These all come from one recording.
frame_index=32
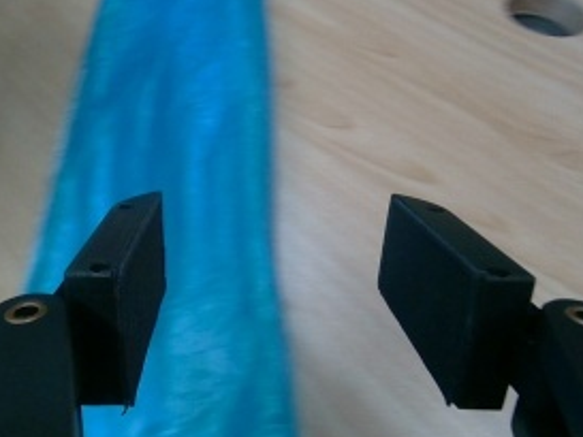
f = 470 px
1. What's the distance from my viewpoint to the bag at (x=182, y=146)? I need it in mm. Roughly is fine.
222 mm
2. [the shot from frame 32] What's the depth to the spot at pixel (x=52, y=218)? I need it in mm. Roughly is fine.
199 mm
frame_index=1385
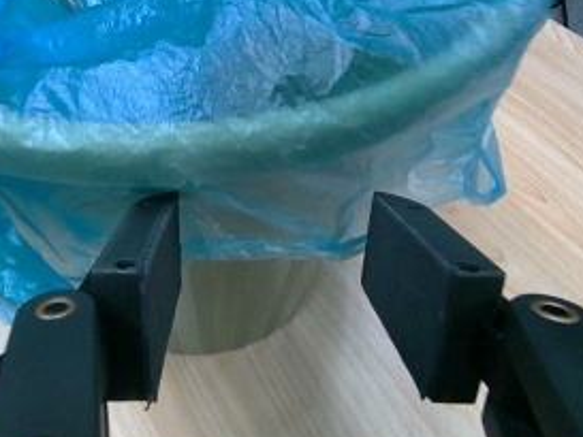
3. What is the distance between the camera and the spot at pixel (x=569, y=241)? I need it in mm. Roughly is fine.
330 mm
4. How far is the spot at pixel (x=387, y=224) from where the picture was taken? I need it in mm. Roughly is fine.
97 mm
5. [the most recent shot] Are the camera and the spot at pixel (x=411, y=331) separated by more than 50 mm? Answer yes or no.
yes
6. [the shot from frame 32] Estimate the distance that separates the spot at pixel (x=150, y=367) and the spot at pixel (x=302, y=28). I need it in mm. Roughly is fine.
219 mm
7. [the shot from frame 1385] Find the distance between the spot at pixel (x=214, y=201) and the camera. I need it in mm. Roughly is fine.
97 mm
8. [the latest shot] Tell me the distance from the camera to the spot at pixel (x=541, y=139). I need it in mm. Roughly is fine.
382 mm
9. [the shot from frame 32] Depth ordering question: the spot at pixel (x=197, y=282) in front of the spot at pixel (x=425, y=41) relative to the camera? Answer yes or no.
yes
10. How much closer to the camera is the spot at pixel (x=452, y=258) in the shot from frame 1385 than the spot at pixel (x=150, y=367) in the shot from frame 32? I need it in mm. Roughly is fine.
89 mm
